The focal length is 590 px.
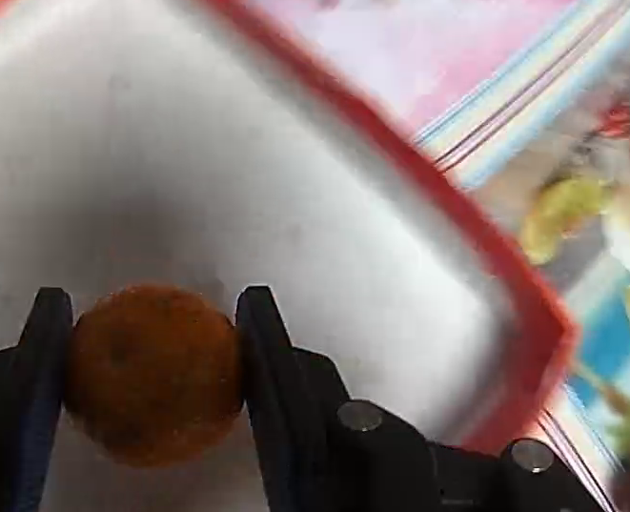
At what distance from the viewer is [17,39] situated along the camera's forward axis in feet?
0.554

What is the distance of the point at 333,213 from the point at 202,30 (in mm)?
70

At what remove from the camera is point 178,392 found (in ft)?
0.326

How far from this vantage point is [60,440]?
0.137 m

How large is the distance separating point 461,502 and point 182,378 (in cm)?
5.2

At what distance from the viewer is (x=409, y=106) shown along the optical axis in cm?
17.6

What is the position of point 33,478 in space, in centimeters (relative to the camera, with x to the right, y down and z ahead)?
(-4.0, 3.5, 7.7)

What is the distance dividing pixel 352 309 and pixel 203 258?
0.042 meters

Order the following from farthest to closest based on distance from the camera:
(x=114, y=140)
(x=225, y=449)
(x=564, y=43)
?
(x=564, y=43)
(x=114, y=140)
(x=225, y=449)

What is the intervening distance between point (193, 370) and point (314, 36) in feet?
0.401

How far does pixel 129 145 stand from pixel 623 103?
165 mm

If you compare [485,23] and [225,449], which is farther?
[485,23]

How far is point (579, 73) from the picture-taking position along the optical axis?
0.180 metres

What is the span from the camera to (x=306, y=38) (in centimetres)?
18.0

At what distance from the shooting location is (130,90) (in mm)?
167

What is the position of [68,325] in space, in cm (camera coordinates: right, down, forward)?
(-4.8, 1.5, 10.8)

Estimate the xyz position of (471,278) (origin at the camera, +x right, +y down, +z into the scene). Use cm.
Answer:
(4.1, 0.7, 15.1)

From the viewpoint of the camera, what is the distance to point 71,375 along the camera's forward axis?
0.100m

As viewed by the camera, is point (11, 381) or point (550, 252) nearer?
point (11, 381)

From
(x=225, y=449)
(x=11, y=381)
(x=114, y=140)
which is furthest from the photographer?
(x=114, y=140)

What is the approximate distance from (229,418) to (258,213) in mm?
66

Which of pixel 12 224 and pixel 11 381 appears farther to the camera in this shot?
pixel 12 224

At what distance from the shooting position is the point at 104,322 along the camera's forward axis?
103 mm
